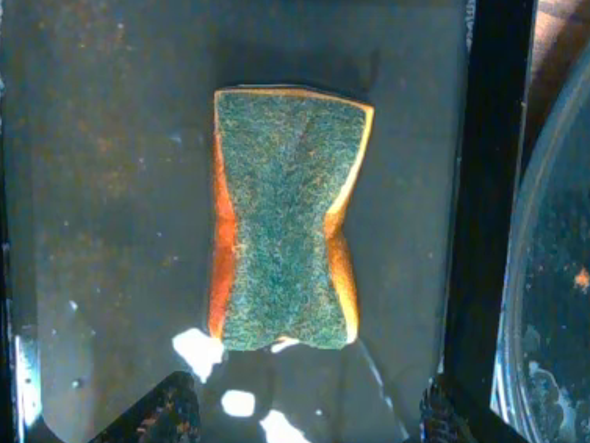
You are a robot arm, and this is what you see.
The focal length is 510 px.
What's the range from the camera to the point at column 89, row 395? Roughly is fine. From the viewpoint of this photo, the point at column 89, row 395 is 0.21 m away.
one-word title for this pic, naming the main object Sponge
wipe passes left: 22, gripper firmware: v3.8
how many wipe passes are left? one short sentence There are 22 wipe passes left.
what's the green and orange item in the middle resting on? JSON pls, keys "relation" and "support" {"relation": "on", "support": "dark grey flat surface"}
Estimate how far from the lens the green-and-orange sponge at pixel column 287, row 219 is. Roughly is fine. The green-and-orange sponge at pixel column 287, row 219 is at a depth of 0.17 m.
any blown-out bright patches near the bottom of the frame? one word Yes
